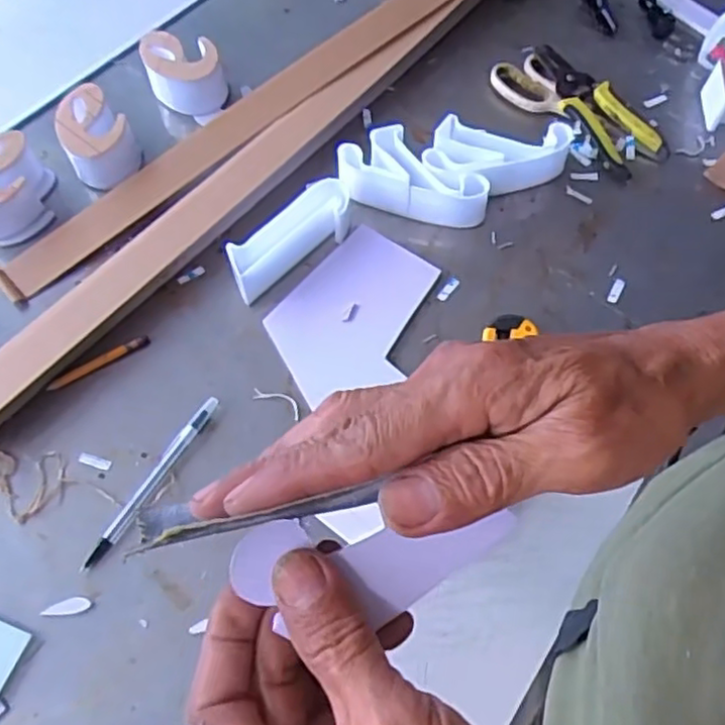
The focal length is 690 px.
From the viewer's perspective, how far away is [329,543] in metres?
0.241

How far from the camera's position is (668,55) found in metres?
0.737

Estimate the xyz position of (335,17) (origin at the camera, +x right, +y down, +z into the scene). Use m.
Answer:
(-0.030, -0.390, 0.779)

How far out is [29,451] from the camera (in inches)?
20.86

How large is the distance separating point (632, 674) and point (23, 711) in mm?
376

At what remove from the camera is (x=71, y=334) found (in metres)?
0.566

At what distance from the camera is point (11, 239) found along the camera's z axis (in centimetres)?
62.1

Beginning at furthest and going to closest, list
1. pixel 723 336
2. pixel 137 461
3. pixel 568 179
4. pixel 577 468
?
pixel 568 179 → pixel 137 461 → pixel 723 336 → pixel 577 468

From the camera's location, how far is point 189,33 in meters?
0.714

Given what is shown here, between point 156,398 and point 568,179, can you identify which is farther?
point 568,179

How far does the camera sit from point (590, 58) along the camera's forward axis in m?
0.739

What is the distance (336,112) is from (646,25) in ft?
1.224

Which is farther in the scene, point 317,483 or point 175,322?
point 175,322

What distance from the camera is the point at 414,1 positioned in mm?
716

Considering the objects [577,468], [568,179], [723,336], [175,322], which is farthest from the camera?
[568,179]

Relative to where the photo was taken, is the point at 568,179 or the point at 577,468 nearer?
the point at 577,468

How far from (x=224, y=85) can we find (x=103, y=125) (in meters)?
0.136

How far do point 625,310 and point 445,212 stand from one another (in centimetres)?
17.7

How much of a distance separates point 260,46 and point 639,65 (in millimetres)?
404

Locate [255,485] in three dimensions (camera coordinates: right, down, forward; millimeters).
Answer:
(-33, 38, 216)

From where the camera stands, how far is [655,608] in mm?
299

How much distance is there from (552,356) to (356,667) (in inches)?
4.43

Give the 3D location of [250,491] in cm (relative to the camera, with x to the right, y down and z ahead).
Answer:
(-3.5, 4.0, 21.6)
